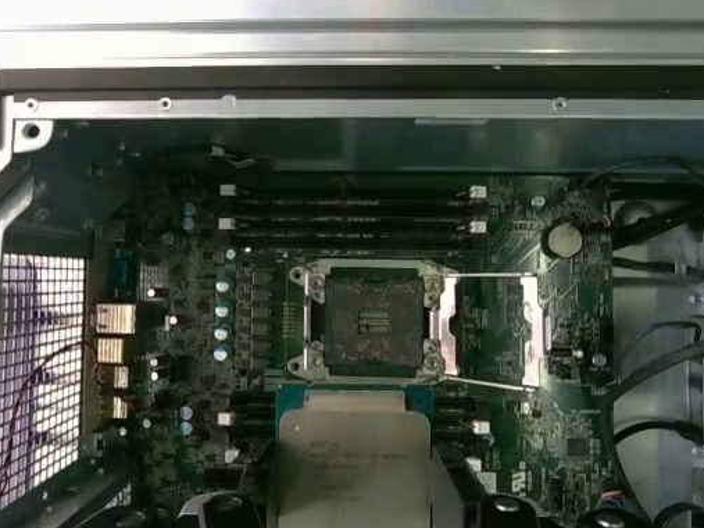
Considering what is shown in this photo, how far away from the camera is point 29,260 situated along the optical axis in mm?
245

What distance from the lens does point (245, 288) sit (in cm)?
33.6

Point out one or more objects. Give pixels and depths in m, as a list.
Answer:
- cpu (353, 475): 0.155 m
- empty socket (367, 321): 0.335 m

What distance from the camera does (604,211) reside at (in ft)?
1.112

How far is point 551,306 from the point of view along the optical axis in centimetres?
33.9

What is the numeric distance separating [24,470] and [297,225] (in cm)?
18.9

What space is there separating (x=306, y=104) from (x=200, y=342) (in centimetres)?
19.6

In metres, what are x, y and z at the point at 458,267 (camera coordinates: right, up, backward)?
(0.064, -0.002, -0.338)

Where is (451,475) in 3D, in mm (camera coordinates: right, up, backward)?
(24, -50, -133)

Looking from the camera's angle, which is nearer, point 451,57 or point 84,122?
point 84,122

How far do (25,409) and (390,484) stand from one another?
18.1 centimetres

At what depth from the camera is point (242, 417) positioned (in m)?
0.327

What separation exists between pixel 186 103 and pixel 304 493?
0.134 meters

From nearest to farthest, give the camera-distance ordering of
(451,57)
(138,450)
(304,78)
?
(304,78) → (138,450) → (451,57)

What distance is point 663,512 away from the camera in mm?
324

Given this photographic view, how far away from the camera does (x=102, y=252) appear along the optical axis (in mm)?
317

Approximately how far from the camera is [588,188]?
1.111 ft

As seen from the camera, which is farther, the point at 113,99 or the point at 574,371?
the point at 574,371
